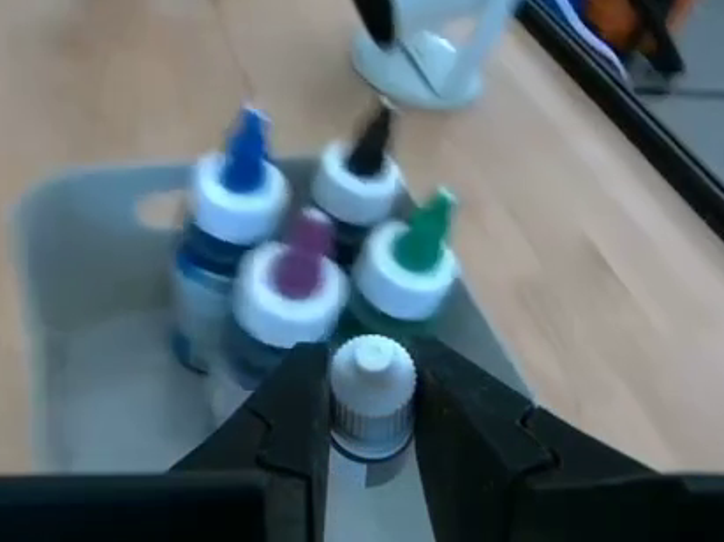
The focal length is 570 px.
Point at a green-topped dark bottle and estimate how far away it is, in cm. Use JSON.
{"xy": [406, 271], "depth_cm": 16.5}
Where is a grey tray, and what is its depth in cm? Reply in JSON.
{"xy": [124, 414], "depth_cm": 21.8}
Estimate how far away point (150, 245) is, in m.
0.214
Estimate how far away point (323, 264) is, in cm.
15.4
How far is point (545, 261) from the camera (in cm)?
33.5
